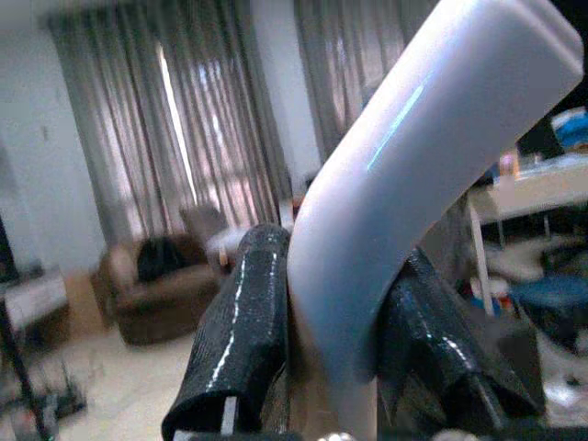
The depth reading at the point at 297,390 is 3 inches.
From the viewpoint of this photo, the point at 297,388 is 3 inches away.
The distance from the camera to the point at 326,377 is 3 inches.
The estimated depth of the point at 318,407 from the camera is 3 inches.
